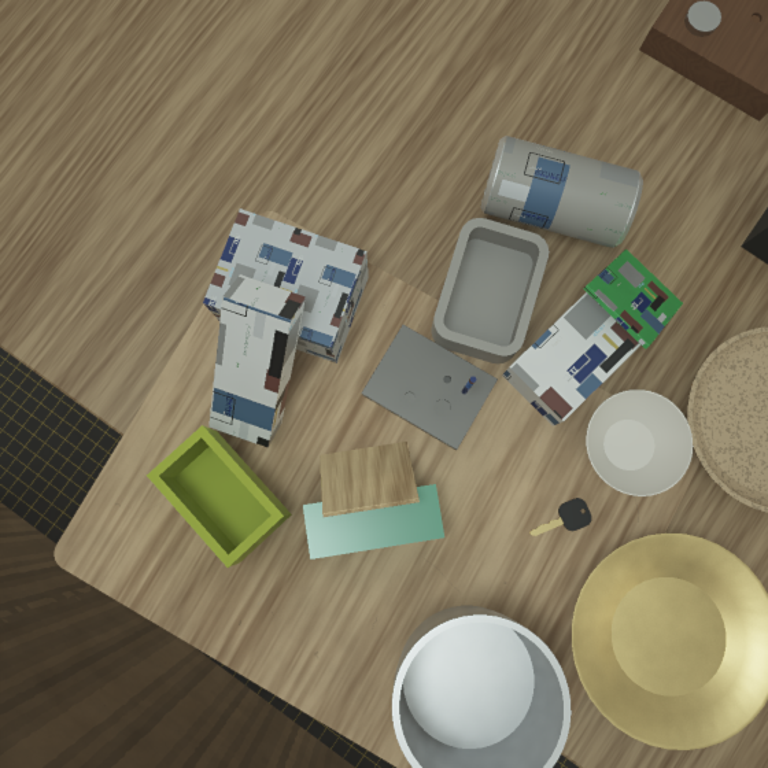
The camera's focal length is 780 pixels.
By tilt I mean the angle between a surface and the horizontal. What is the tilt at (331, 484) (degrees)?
About 49 deg
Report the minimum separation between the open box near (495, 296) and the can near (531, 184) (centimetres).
About 1 cm
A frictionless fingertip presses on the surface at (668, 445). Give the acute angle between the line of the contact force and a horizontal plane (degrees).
About 39 deg
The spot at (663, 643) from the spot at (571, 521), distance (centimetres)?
About 12 cm
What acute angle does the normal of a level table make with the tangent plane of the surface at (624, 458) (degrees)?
About 90 deg
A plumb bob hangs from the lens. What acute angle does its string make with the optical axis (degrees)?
About 9 deg
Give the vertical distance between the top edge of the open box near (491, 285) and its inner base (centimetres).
About 3 cm
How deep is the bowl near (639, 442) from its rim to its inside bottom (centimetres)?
About 3 cm
